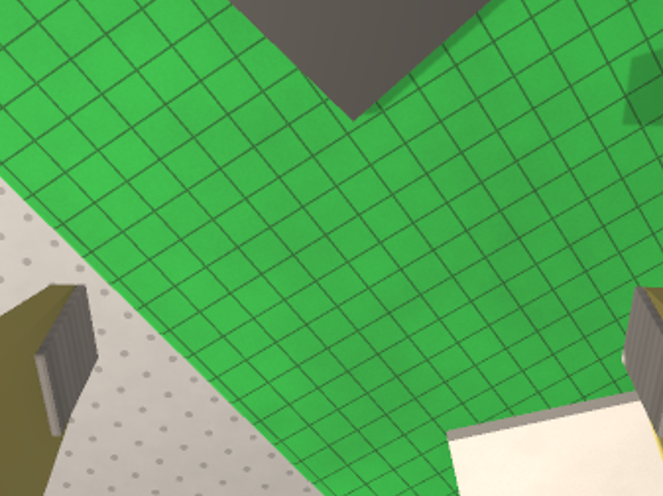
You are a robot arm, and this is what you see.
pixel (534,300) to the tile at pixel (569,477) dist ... 8 centimetres
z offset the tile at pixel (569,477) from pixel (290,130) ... 7 centimetres
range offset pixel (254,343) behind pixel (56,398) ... 12 centimetres
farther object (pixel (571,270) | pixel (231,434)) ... Pixel (231,434)
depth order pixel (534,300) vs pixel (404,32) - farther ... Pixel (534,300)
